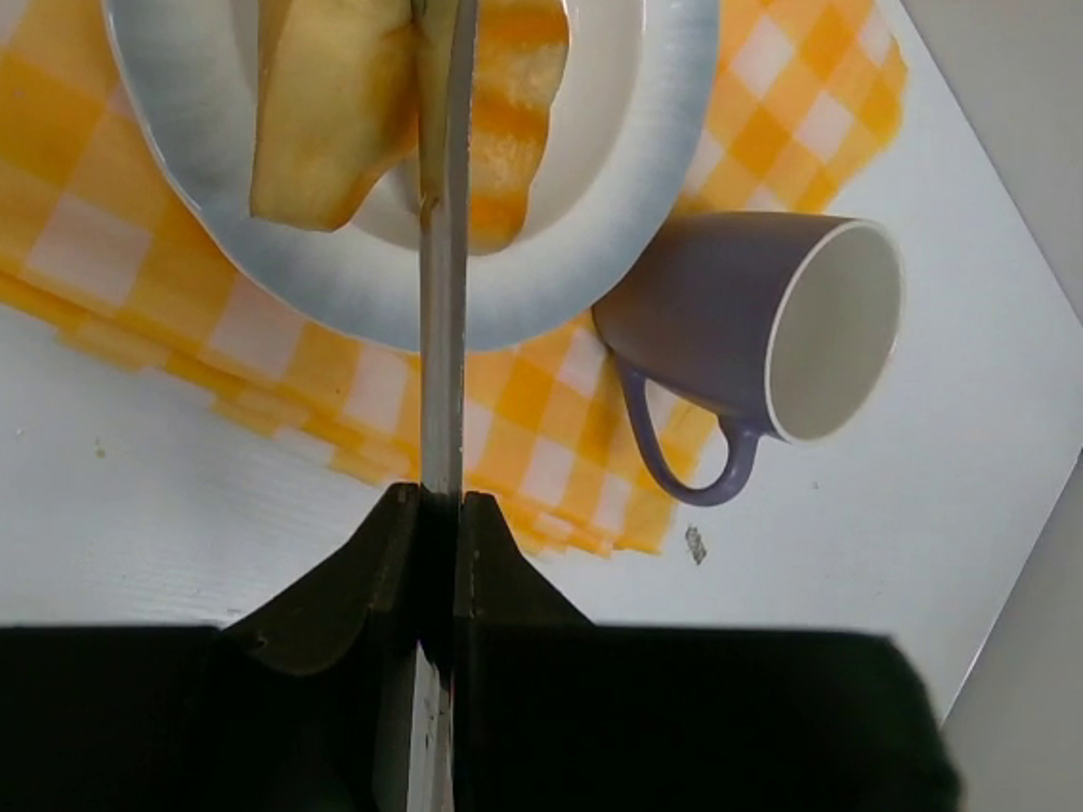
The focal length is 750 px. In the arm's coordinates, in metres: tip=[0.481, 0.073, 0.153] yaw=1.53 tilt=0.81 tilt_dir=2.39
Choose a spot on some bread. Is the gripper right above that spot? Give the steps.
Bread: at (339, 41)
Spot straight below the gripper: (256, 384)
Gap right in the image ≈ -0.008 m, ignoring height (the point only appears right of the landing spot because of the viewpoint)
Gap up in the image ≈ 0.087 m
Image right, in the arm's axes = (cos(yaw), sin(yaw)) = (cos(1.53), sin(1.53)) = (0.041, 0.999)
Image up, in the arm's axes = (-sin(yaw), cos(yaw)) = (-0.999, 0.041)
Move = gap right * image right + gap up * image up = -0.008 * (0.041, 0.999) + 0.087 * (-0.999, 0.041) = (-0.087, -0.004) m
Goal = tip + move = (0.481, 0.073) + (-0.087, -0.004) = (0.394, 0.069) m
Length of the move = sqrt((-0.087)^2 + (-0.004)^2) = 0.087 m
Lined up (within 0.02 m)? 0.087 >= 0.02, so no
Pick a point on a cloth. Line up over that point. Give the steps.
Cloth: at (16, 188)
Spot straight below the gripper: (256, 384)
Gap right in the image ≈ -0.057 m
Gap up in the image ≈ 0.060 m
Image right, in the arm's axes = (cos(yaw), sin(yaw)) = (cos(1.53), sin(1.53)) = (0.041, 0.999)
Image up, in the arm's axes = (-sin(yaw), cos(yaw)) = (-0.999, 0.041)
Move = gap right * image right + gap up * image up = -0.057 * (0.041, 0.999) + 0.060 * (-0.999, 0.041) = (-0.062, -0.054) m
Goal = tip + move = (0.481, 0.073) + (-0.062, -0.054) = (0.419, 0.019) m
Length of the move = sqrt((-0.062)^2 + (-0.054)^2) = 0.082 m
Lined up already (within 0.02 m)? 0.082 >= 0.02, so no
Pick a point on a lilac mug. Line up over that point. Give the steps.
Lilac mug: at (763, 316)
Spot straight below the gripper: (256, 384)
Gap right in the image ≈ 0.144 m
Gap up in the image ≈ 0.020 m
Image right, in the arm's axes = (cos(yaw), sin(yaw)) = (cos(1.53), sin(1.53)) = (0.041, 0.999)
Image up, in the arm's axes = (-sin(yaw), cos(yaw)) = (-0.999, 0.041)
Move = gap right * image right + gap up * image up = 0.144 * (0.041, 0.999) + 0.020 * (-0.999, 0.041) = (-0.014, 0.145) m
Goal = tip + move = (0.481, 0.073) + (-0.014, 0.145) = (0.467, 0.218) m
Length of the move = sqrt((-0.014)^2 + 0.145^2) = 0.146 m
Lined up already (within 0.02 m)? 0.146 >= 0.02, so no
